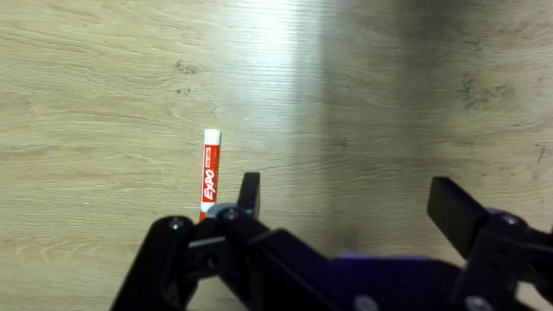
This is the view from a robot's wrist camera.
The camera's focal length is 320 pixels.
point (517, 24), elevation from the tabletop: 0.0 centimetres
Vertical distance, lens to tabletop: 37.4 centimetres
